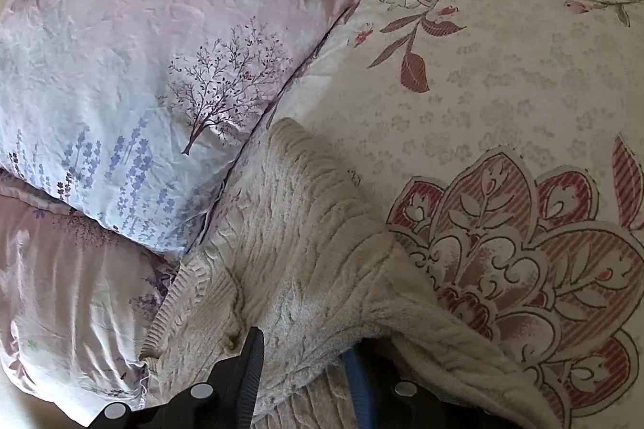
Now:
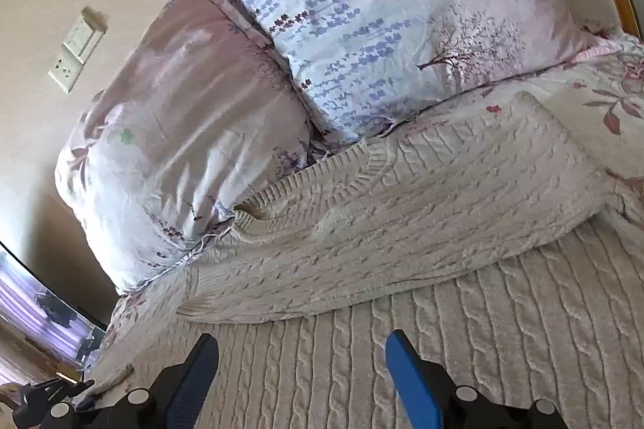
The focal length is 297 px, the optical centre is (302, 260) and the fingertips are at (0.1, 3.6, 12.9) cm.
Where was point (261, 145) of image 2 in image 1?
[119, 305]
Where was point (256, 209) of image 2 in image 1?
[155, 351]
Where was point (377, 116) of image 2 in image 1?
[184, 222]
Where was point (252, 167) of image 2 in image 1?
[125, 326]
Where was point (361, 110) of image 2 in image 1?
[167, 228]
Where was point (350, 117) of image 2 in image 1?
[164, 238]
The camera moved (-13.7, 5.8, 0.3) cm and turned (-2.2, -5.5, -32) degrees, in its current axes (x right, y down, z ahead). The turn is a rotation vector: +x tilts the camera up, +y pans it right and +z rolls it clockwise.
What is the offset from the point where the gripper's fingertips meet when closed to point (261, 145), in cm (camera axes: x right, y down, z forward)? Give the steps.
In image 1: (119, 305)
Lens distortion: too large to triangulate
Depth ~ 32.2 cm
Right of the camera ~ -4.7 cm
Down from the camera ~ -13.3 cm
From the fingertips = (right, down, depth) - fingertips = (-4.7, -13.3, 32.2) - (0.1, 3.6, 12.9) = (-4.8, -16.9, 19.3) cm
Would closing now pinch that exact spot? no
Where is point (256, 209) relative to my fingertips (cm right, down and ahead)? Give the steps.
In image 1: (155, 351)
Lens distortion: too large to triangulate
Depth ~ 36.4 cm
Right of the camera ~ -5.7 cm
Down from the camera ~ -6.4 cm
From the fingertips = (right, down, depth) - fingertips = (-5.7, -6.4, 36.4) - (0.1, 3.6, 12.9) = (-5.8, -10.0, 23.5) cm
Would closing now pinch that exact spot? no
